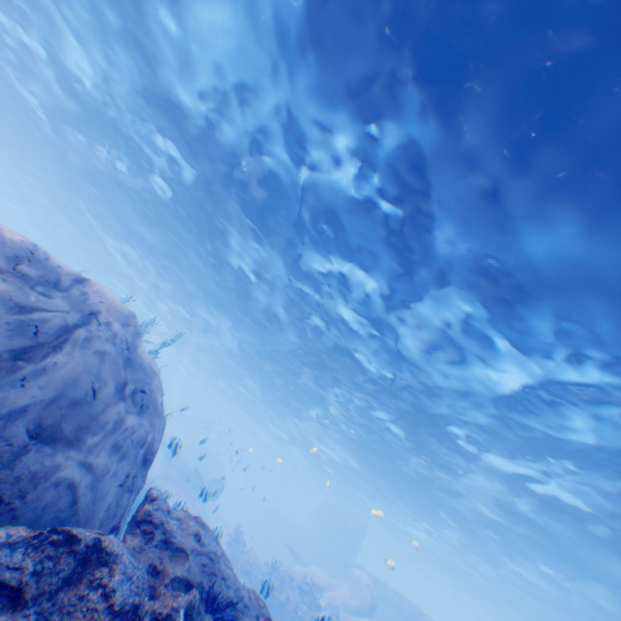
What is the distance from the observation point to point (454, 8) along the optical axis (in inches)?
231

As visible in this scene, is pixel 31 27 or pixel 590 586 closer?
pixel 31 27

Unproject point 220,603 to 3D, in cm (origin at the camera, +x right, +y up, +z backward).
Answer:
(-117, -382, -405)

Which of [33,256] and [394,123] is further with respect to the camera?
[394,123]

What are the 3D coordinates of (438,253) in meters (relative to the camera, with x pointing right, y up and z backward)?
(3.93, 1.75, -9.57)

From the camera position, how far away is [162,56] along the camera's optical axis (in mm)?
10711

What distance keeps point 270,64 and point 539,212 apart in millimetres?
8046

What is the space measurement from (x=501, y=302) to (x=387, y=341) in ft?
17.8

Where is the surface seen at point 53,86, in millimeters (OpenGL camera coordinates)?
(-13432, 11705, -16250)

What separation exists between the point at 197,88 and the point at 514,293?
484 inches

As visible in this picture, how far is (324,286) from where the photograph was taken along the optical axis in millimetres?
14109

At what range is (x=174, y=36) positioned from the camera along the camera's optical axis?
32.4 ft

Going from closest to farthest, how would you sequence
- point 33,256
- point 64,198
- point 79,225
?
point 33,256 → point 64,198 → point 79,225

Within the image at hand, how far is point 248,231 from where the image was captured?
14680mm

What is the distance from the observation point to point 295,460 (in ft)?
162

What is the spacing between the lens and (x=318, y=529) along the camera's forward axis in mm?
39656

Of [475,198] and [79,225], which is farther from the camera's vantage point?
[79,225]

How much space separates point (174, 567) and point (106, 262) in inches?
1514

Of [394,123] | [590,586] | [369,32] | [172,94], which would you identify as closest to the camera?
[369,32]

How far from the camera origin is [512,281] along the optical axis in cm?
877

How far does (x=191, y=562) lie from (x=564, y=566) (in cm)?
2526

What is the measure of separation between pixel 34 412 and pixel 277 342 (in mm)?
17568

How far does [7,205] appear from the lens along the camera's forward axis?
4744 centimetres
